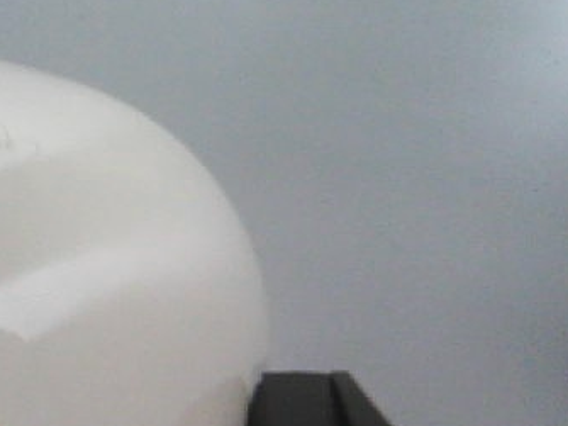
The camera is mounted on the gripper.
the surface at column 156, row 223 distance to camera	11.9 cm.
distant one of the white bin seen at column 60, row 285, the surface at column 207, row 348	The surface at column 207, row 348.
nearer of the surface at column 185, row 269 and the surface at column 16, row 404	The surface at column 16, row 404.
